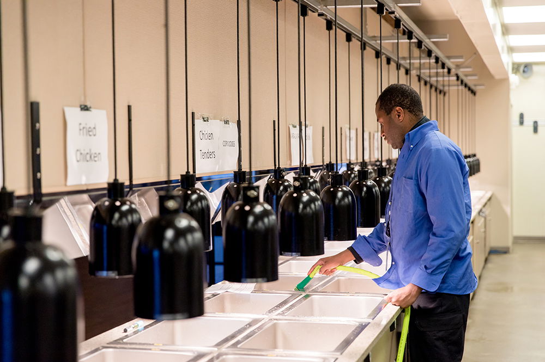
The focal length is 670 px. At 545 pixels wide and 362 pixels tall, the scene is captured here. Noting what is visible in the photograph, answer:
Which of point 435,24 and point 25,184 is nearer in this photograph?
point 25,184

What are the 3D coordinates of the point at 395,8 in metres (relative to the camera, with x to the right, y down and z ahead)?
(0.59, -0.82, 3.17)

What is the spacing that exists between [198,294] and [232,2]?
2200mm

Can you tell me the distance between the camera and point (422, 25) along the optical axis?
855 centimetres

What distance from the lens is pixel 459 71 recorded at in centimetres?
706

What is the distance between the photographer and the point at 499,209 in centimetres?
1019

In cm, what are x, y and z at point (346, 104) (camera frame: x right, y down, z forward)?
(59, -60, 525)

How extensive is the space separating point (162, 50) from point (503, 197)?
8564 millimetres

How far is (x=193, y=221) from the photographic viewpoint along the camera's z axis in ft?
4.07

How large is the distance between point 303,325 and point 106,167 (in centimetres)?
111

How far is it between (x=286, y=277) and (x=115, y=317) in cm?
116

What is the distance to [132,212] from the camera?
1.45 meters

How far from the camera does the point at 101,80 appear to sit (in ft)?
7.05

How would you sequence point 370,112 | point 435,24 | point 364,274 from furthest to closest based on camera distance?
point 435,24, point 370,112, point 364,274

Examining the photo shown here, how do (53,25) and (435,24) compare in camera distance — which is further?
(435,24)

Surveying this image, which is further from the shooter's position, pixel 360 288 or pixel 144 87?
pixel 360 288

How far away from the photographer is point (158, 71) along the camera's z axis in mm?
2490

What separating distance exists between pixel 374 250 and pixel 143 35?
1656 mm

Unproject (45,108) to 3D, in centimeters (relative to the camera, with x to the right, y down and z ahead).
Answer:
(-65, -21, 190)

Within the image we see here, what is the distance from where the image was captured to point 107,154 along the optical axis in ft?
7.06

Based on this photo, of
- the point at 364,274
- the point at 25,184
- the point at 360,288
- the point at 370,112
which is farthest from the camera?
the point at 370,112

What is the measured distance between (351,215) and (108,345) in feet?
3.30

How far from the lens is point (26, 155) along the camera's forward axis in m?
1.85
